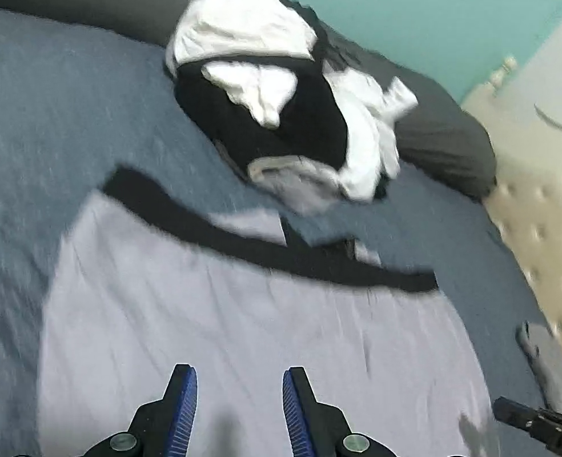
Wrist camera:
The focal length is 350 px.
Out of the spot at pixel (265, 236) and the spot at pixel (344, 230), which one is the farther away?
A: the spot at pixel (344, 230)
B: the spot at pixel (265, 236)
A: the spot at pixel (344, 230)
checking depth order, the spot at pixel (268, 77) or the spot at pixel (424, 51) nearer the camera?
A: the spot at pixel (424, 51)
B: the spot at pixel (268, 77)
B: the spot at pixel (268, 77)
What's the distance from my viewpoint to the spot at pixel (403, 380)?
A: 13.8 inches
B: 29.6 inches
C: 63.6 inches
D: 136.5 inches
A: 13.8 inches
Depth to the spot at pixel (397, 361), please.
A: 6.8 inches
B: 14.3 inches
B: 14.3 inches
At what distance from the camera does the spot at pixel (265, 210) appear?
A: 11.1 inches
B: 17.4 inches
B: 17.4 inches
